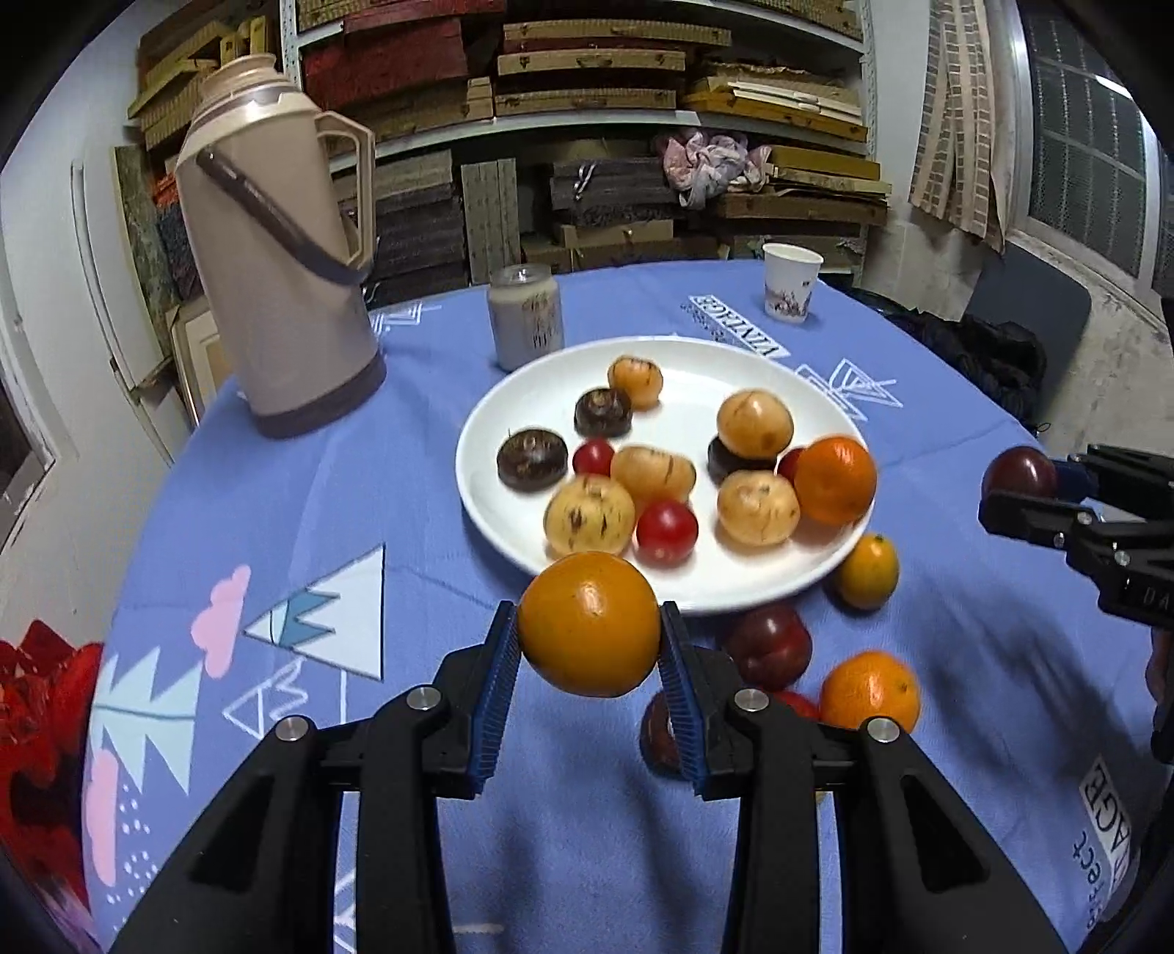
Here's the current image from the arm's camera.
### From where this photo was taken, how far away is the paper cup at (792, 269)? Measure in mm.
419 mm.

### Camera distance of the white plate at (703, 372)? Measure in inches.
13.8 in.

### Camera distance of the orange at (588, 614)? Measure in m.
0.103 m.

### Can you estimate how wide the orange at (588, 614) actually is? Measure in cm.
3.5 cm.

